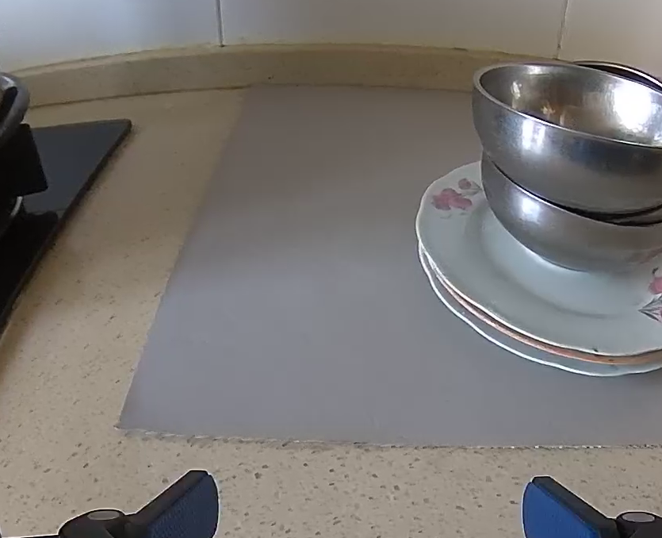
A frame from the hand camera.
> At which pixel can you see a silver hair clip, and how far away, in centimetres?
I don't see the silver hair clip anywhere in the frame.
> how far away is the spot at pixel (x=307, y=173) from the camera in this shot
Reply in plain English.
42.5 cm or so.
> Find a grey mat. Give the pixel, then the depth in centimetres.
(x=297, y=289), 33.0 cm
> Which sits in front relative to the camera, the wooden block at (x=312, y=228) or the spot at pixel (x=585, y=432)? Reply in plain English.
I can't spot any wooden block.
